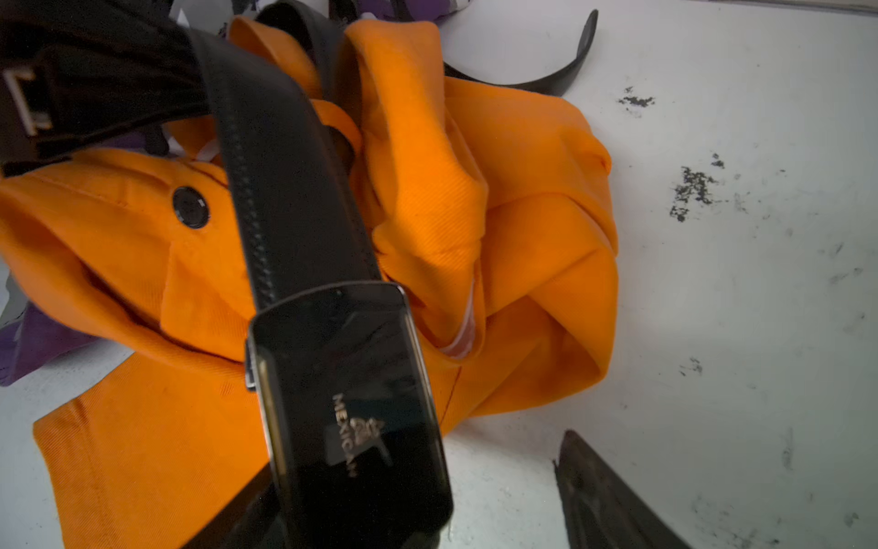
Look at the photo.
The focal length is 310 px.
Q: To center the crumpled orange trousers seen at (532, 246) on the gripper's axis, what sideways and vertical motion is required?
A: right 44 mm / up 32 mm
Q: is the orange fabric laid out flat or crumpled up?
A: it's crumpled up.
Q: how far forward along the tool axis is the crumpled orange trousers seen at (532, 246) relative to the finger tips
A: 74 mm
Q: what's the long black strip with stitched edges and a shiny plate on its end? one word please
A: belt
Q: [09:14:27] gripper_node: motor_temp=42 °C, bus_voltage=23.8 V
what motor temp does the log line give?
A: 42 °C
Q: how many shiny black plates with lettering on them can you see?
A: there's one.
